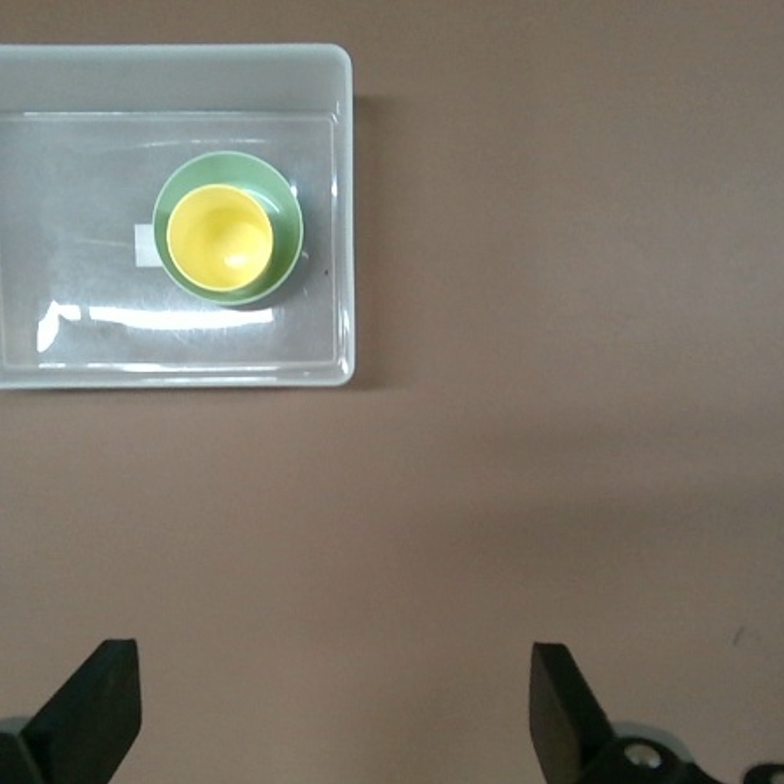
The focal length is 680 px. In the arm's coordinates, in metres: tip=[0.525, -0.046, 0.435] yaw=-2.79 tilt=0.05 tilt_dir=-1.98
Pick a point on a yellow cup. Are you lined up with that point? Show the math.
Yellow cup: pixel (218, 235)
Where the gripper would land: (350, 472)
Error right in the picture ~ -0.097 m
Error up in the picture ~ 0.193 m
Picture right, in the arm's axes = (cos(yaw), sin(yaw)) = (cos(-2.79), sin(-2.79)) = (-0.939, -0.344)
Picture up, in the arm's axes = (-sin(yaw), cos(yaw)) = (0.344, -0.939)
Move = error right * picture right + error up * picture up = -0.097 * (-0.939, -0.344) + 0.193 * (0.344, -0.939) = (0.157, -0.148) m
Goal = tip + move = (0.525, -0.046) + (0.157, -0.148) = (0.682, -0.194) m
Distance to move = sqrt(0.157**2 + (-0.148)**2) = 0.216 m
Lined up (within 0.02 m)? 0.216 >= 0.02, so no
